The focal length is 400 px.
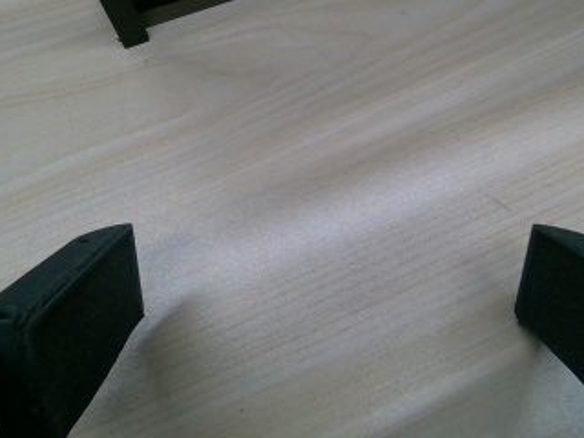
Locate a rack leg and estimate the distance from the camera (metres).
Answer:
(125, 22), 0.218 metres

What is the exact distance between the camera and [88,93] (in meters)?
0.208

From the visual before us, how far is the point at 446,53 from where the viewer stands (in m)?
0.201

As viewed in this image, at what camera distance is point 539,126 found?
17.4 cm

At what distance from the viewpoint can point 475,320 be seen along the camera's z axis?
5.29 inches

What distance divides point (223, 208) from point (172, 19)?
141 millimetres

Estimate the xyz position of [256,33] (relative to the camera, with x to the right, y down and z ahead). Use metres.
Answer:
(-0.020, -0.104, 0.222)

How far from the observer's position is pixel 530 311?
0.328 ft

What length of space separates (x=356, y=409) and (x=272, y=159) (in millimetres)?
105

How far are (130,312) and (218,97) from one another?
0.130 meters

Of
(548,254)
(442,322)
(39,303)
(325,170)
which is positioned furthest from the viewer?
(325,170)

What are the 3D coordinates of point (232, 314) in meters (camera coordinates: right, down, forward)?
(-0.021, 0.034, 0.141)

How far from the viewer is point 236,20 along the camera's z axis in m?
0.230

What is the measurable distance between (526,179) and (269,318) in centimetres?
11.8

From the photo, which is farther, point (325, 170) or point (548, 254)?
point (325, 170)

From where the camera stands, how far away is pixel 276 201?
6.47 inches

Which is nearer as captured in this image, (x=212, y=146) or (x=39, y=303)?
(x=39, y=303)

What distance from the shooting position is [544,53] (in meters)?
0.196
